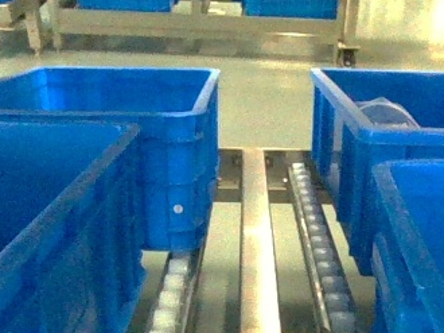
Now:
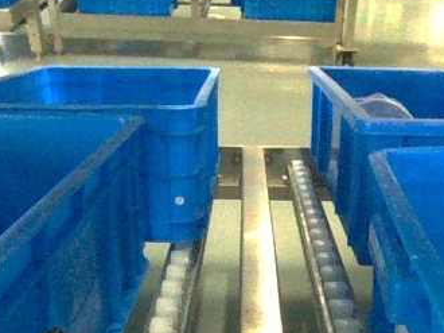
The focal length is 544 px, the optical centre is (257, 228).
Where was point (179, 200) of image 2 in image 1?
[178, 208]
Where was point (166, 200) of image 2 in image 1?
[164, 208]
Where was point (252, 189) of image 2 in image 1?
[252, 193]
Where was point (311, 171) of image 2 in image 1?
[312, 174]
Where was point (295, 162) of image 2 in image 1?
[296, 165]
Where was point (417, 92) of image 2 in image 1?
[421, 95]
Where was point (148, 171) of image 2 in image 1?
[146, 180]
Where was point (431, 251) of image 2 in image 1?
[438, 280]
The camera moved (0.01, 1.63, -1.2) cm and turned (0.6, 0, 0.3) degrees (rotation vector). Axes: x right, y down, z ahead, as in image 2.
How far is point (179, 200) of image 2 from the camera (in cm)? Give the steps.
Match in image 1: (178, 208)
Lens distortion: small
Without the rotation = (178, 208) rotated by (-0.6, 0, -0.3) degrees = (178, 214)
Parallax in y = 214 - 200 = 14 px
Pixels from centre = 214 - 228 = -14 px
Depth = (focal length × move down - pixels from centre × move ahead) / parallax = (544 × 1.63 - (-14) × (-1.2)) / 14 = (886.72 - 16.8) / 14 = 869.92 / 14 = 62.1 cm
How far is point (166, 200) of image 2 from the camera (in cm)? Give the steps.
Match in image 1: (164, 208)
Lens distortion: small
Without the rotation = (164, 208) rotated by (-0.6, 0, -0.3) degrees = (164, 214)
Parallax in y = 214 - 200 = 14 px
Pixels from centre = 214 - 228 = -14 px
Depth = (focal length × move down - pixels from centre × move ahead) / parallax = (544 × 1.63 - (-14) × (-1.2)) / 14 = (886.72 - 16.8) / 14 = 869.92 / 14 = 62.1 cm
